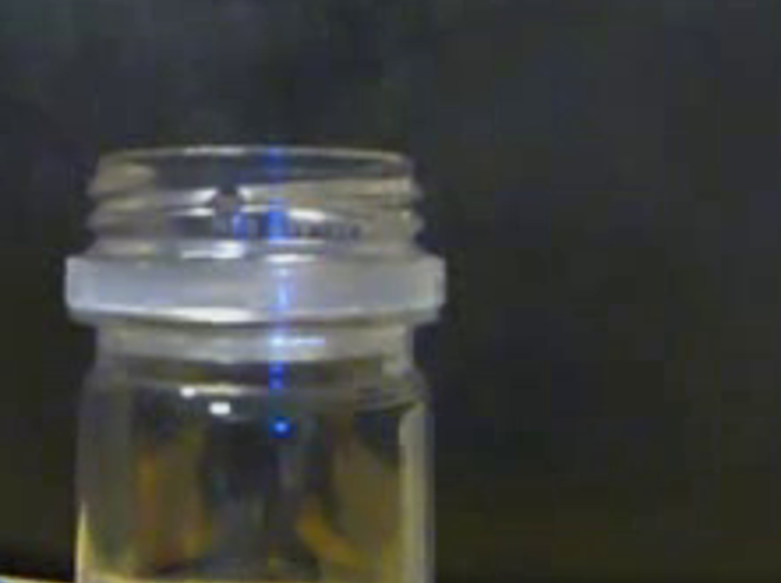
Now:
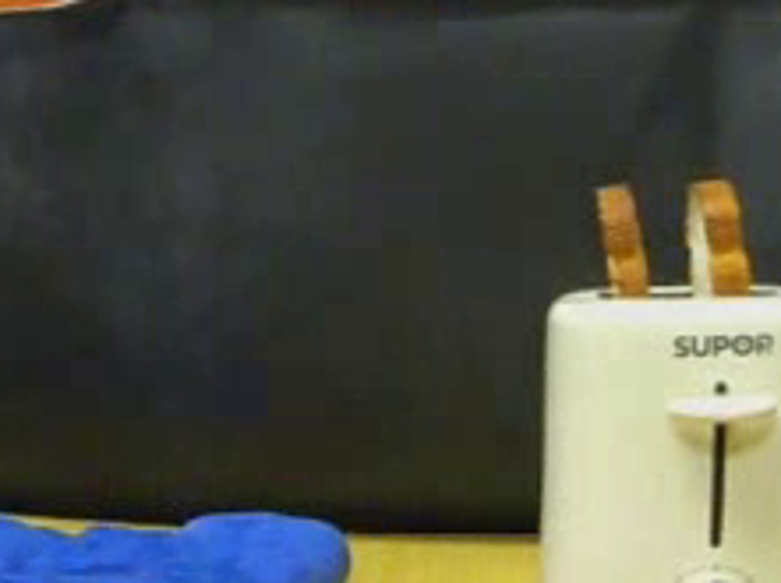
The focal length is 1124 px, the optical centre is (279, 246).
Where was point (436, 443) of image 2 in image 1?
out of view
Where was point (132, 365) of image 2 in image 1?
hidden
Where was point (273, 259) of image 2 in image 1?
[600, 270]
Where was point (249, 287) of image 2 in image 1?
[565, 308]
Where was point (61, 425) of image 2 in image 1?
hidden
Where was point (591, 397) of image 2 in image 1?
out of view
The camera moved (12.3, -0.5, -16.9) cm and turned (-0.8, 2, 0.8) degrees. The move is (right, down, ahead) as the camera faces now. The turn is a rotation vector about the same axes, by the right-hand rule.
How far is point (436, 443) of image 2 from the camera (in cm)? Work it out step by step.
In image 1: out of view, so can't triangulate
Depth by eye ≈ 63.2 cm
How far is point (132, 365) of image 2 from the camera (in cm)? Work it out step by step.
In image 1: hidden, so can't triangulate
Depth by eye ≈ 66.2 cm
